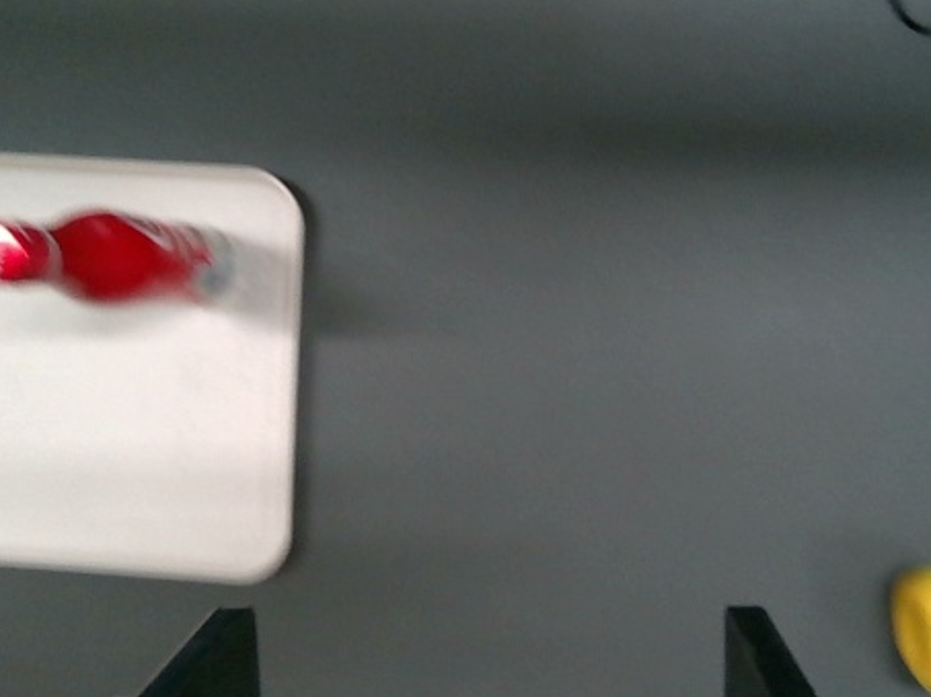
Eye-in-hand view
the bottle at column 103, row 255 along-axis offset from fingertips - 0.239 m.
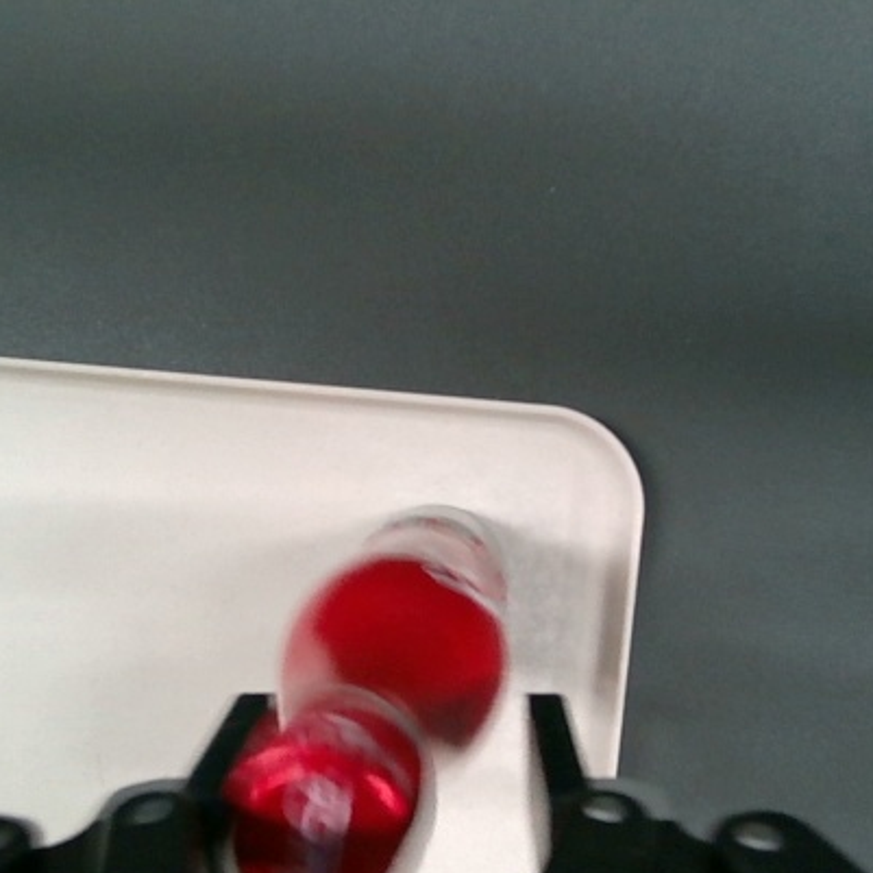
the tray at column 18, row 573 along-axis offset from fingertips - 0.153 m.
